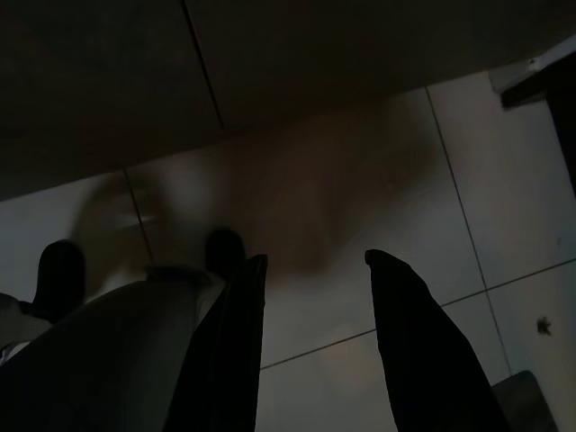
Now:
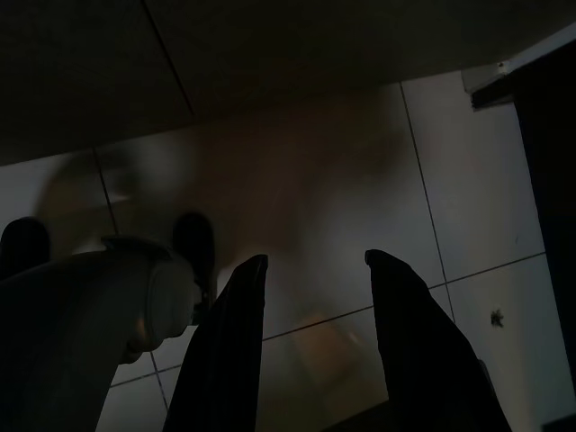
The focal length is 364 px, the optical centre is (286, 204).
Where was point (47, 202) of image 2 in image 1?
[81, 225]
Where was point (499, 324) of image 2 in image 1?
[547, 332]
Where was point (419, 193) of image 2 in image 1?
[452, 198]
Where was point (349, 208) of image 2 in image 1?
[380, 217]
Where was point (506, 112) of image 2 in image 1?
[538, 110]
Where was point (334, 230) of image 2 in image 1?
[366, 240]
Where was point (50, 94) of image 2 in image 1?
[90, 117]
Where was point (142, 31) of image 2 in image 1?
[181, 49]
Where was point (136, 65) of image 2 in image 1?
[172, 83]
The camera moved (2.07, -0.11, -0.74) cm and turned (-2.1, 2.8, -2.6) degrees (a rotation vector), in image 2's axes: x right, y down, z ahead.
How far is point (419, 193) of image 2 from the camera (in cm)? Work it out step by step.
In image 1: (452, 198)
Lens distortion: small
With the camera's turn undone = (452, 198) rotated by (2.1, -2.8, 2.6) degrees = (432, 192)
Parallax in x = 432 - 419 = 13 px
Pixels from centre = 432 - 286 = 146 px
Depth = (focal length * move right - pixels from centre * move ahead) / parallax = (364 * 2.07 - 146 * (-0.74)) / 13 = (753.48 - (-108.04)) / 13 = 861.52 / 13 = 66.3 cm
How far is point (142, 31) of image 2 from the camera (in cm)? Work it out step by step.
In image 1: (181, 49)
Lens distortion: small
With the camera's turn undone = (181, 49) rotated by (2.1, -2.8, 2.6) degrees = (167, 25)
Parallax in x = 167 - 142 = 25 px
Pixels from centre = 167 - 286 = -119 px
Depth = (focal length * move right - pixels from centre * move ahead) / parallax = (364 * 2.07 - (-119) * (-0.74)) / 25 = (753.48 - 88.06) / 25 = 665.42 / 25 = 26.6 cm
